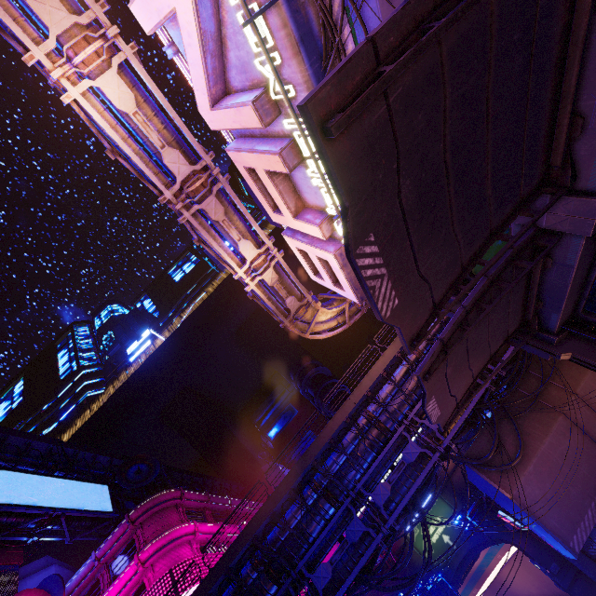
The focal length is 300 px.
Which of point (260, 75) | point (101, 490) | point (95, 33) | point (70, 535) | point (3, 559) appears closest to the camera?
point (260, 75)

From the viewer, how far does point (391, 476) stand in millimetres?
16484

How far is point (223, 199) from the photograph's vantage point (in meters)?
14.0

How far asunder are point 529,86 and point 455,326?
391cm

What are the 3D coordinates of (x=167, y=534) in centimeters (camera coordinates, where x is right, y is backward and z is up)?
(-1402, -3194, -2530)

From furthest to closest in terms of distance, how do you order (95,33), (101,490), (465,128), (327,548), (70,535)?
(101,490) > (70,535) > (327,548) > (95,33) > (465,128)

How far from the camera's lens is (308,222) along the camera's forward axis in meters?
10.3

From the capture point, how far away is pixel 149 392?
6744 cm

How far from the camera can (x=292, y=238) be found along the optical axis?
12656mm

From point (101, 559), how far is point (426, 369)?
150 ft

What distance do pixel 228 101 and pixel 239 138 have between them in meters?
2.09

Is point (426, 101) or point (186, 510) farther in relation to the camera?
point (186, 510)

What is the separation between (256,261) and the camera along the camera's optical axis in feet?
51.7

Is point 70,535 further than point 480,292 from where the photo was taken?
Yes

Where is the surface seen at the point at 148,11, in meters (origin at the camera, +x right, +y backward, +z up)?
(-3.58, -7.13, 6.85)

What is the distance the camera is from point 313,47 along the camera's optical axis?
608 cm

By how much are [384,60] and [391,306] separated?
2.61m

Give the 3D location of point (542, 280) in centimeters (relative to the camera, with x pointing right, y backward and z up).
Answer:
(610, -743, 43)

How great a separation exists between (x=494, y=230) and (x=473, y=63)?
292 cm

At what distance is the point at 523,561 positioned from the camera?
4509cm

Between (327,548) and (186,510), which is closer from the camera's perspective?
(327,548)

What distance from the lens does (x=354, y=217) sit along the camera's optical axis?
2.86 meters

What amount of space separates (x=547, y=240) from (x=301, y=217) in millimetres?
6913
